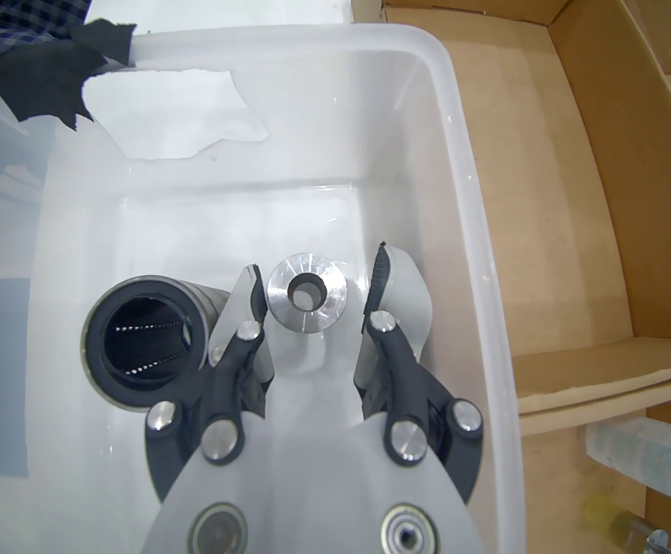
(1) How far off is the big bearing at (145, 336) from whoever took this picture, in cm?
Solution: Estimated at 11.8 centimetres.
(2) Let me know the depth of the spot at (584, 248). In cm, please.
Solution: Estimated at 18.1 centimetres.
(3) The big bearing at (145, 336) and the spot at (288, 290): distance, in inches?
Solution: About 2.8 inches.
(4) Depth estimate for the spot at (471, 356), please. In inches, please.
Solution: I'd estimate 3.0 inches.
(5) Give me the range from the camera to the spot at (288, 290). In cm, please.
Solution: Estimated at 11.7 centimetres.
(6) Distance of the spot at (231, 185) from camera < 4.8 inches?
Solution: no
